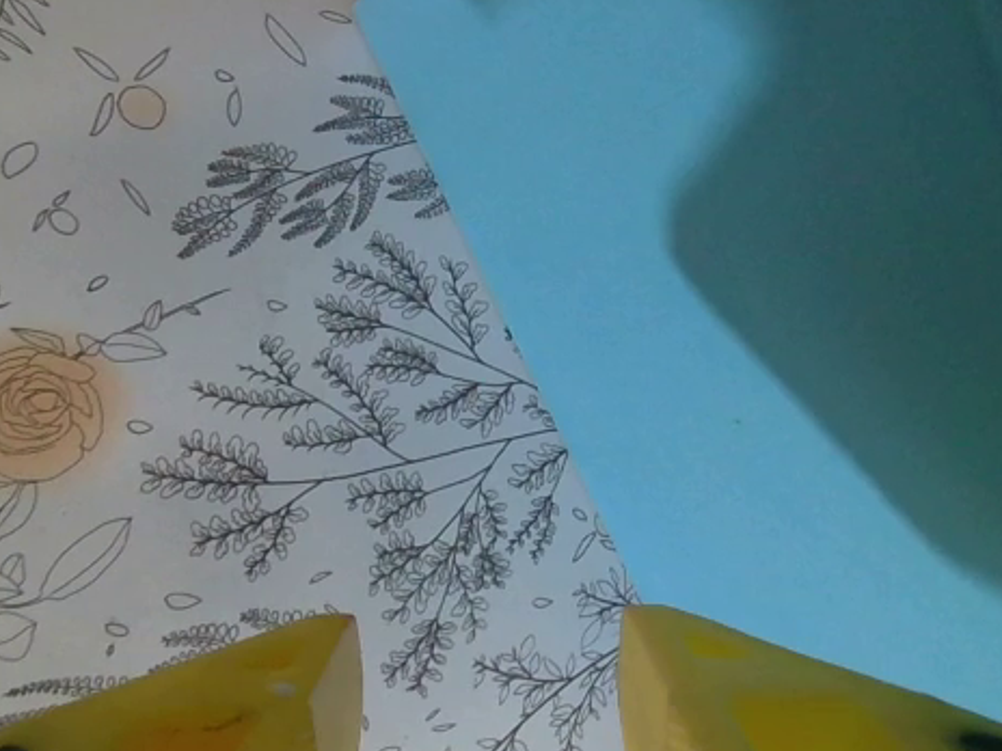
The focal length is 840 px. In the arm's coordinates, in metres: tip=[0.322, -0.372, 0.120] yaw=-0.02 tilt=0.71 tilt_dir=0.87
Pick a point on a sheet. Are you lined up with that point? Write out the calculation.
Sheet: pixel (154, 380)
Going straight down, the gripper lands at: (270, 538)
Offset right in the image ~ -0.025 m
Offset up in the image ~ 0.035 m
Image right, in the arm's axes = (cos(yaw), sin(yaw)) = (cos(-0.02), sin(-0.02)) = (1.000, -0.020)
Image up, in the arm's axes = (-sin(yaw), cos(yaw)) = (0.020, 1.000)
Move = offset right * image right + offset up * image up = -0.025 * (1.000, -0.020) + 0.035 * (0.020, 1.000) = (-0.024, 0.036) m
Goal = tip + move = (0.322, -0.372) + (-0.024, 0.036) = (0.298, -0.336) m
Distance to move = sqrt((-0.024)**2 + 0.036**2) = 0.043 m
Lined up (within 0.02 m)? 0.043 >= 0.02, so no
